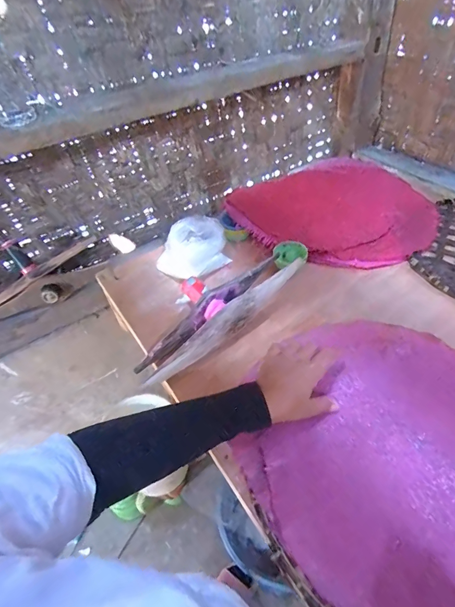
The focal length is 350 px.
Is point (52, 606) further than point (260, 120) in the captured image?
No

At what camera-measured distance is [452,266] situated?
618 mm

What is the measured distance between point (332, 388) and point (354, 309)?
6.83 inches

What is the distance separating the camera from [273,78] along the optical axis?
0.85 m

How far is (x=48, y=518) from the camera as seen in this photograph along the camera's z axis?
27.7 centimetres

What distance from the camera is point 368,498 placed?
38.7 centimetres

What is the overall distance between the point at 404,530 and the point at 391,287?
372 millimetres

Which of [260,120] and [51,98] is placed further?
[260,120]

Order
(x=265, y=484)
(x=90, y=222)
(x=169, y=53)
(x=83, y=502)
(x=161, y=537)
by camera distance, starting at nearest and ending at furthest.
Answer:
1. (x=83, y=502)
2. (x=265, y=484)
3. (x=169, y=53)
4. (x=90, y=222)
5. (x=161, y=537)

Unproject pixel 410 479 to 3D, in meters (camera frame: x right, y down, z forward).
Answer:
(0.209, 0.200, 0.392)

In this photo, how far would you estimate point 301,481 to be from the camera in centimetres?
40.2

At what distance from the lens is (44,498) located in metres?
0.29

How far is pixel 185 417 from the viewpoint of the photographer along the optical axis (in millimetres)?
410

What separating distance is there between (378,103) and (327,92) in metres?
0.15

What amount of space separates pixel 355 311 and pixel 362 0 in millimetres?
784

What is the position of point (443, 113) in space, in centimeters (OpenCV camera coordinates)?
(55.7, -49.0, 88.5)

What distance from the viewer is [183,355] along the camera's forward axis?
20.06 inches

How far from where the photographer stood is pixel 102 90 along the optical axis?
0.74m

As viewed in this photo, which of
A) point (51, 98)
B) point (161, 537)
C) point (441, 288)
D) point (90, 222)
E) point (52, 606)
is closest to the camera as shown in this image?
point (52, 606)

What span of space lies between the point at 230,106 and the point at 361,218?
44.6cm

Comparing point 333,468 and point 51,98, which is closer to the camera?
point 333,468

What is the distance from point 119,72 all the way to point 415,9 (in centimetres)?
71.6

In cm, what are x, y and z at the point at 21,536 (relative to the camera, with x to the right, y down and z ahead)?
(-14.2, 16.1, 24.4)
